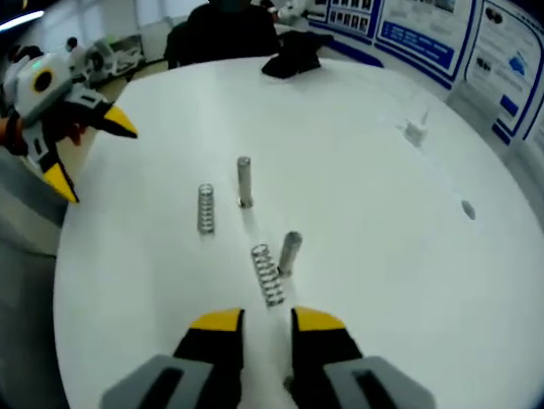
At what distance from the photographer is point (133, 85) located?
452 mm

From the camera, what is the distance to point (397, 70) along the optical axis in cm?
175.0

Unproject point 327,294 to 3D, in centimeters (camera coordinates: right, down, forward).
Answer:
(4.7, 7.6, 16.6)

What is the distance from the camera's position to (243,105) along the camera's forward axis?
34.8 cm

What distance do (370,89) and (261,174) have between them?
1.532ft

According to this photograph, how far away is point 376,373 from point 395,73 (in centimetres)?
109.3

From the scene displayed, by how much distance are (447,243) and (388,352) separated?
0.163m

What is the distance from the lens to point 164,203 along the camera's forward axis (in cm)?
21.1

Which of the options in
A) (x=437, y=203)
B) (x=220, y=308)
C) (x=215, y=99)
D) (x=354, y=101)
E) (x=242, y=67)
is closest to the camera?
(x=220, y=308)

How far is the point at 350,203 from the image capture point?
0.228 metres

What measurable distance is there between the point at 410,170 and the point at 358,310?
23.4 cm

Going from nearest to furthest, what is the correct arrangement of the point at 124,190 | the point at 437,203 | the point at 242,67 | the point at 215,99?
1. the point at 124,190
2. the point at 437,203
3. the point at 215,99
4. the point at 242,67

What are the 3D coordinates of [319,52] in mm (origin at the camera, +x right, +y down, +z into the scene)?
(845, -2711, 3018)

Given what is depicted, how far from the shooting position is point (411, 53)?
1.457 metres

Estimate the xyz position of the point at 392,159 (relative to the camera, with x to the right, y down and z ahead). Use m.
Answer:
(0.188, -0.071, 0.288)

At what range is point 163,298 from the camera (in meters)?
0.152

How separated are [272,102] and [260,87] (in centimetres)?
8.2

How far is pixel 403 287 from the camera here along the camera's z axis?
0.557 feet

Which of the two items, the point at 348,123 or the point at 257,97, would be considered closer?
the point at 348,123

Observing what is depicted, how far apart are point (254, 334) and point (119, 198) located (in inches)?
8.38

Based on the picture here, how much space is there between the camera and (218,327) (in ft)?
0.255

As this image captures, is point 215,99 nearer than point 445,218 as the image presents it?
No
